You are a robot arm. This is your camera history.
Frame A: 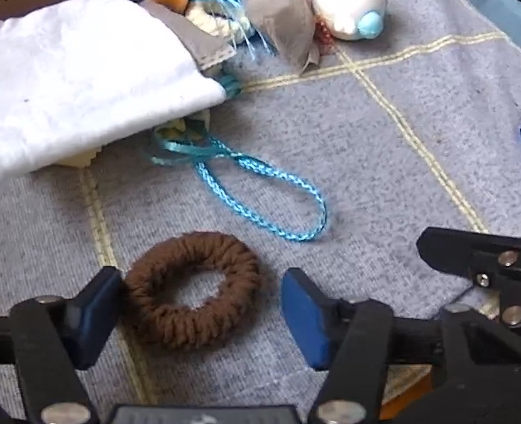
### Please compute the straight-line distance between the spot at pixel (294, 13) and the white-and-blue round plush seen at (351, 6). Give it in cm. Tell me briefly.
About 3.9cm apart.

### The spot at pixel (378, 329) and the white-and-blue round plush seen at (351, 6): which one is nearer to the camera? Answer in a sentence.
The spot at pixel (378, 329) is nearer the lens.

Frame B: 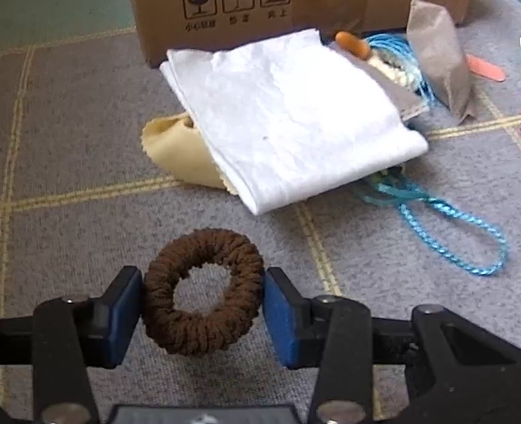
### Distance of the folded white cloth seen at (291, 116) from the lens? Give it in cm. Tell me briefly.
Roughly 21.6cm from the viewpoint.

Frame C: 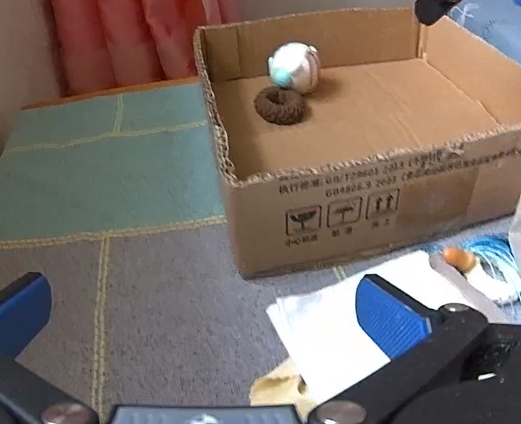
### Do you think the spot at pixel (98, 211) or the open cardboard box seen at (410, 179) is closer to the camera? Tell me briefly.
The open cardboard box seen at (410, 179).

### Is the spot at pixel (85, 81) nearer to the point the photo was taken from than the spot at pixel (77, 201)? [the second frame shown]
No.

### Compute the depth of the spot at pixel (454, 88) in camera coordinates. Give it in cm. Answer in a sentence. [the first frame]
I'd estimate 24.5cm.

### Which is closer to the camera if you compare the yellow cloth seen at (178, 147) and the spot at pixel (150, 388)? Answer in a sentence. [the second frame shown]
The spot at pixel (150, 388) is closer.

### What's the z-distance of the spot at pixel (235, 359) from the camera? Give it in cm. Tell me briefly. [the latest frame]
About 24.6cm.

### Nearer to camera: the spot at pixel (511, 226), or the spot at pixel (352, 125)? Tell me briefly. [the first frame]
The spot at pixel (511, 226), by the look of it.

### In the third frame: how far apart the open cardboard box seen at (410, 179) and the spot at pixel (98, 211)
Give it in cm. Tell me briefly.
Straight line: 22.0cm.

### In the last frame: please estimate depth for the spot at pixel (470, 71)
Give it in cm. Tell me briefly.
39.6cm from the camera.

